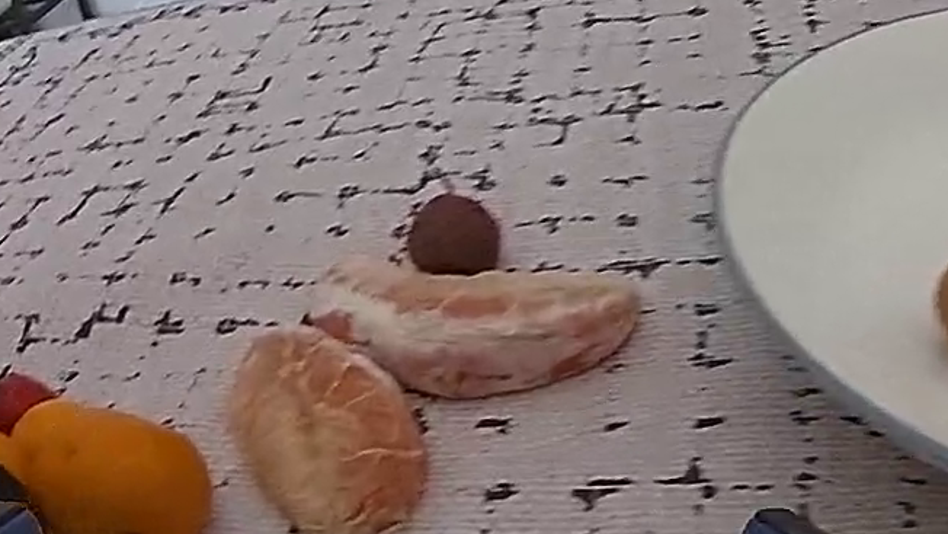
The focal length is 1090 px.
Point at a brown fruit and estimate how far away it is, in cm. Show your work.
Position in the image: (454, 234)
Endpoints: (409, 234), (499, 234)
Apparent size = 499 - 409 = 90 px
Physical size ≈ 2.4 cm
Depth = focal length * physical size / apparent size = 1090 * 2.4 / 90 = 29.1 cm
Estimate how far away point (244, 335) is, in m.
0.303
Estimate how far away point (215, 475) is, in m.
0.257
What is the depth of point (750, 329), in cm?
25.2
